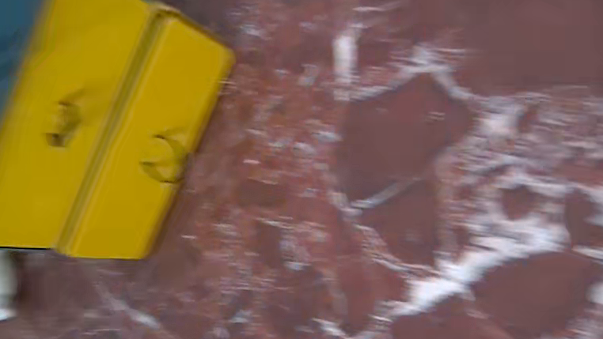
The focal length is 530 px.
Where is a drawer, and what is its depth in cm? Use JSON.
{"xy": [165, 111], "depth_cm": 40.5}
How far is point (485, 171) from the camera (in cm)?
32.0
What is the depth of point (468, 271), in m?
0.32
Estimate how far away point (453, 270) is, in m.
0.32
